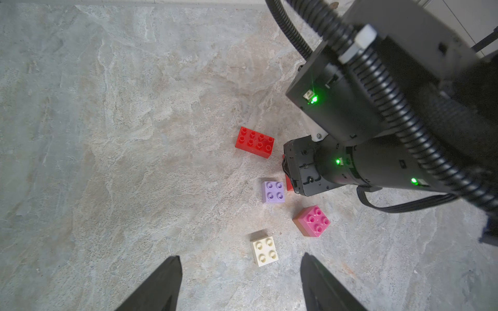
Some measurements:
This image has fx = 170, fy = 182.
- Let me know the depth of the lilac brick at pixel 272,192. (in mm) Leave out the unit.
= 271
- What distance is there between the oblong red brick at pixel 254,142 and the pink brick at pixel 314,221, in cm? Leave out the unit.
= 14.4
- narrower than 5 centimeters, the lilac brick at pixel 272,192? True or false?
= True.
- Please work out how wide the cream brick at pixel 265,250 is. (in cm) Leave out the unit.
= 3.4
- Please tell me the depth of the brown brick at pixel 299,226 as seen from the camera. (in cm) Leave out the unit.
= 27.1
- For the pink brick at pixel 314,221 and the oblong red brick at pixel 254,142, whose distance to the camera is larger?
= oblong red brick
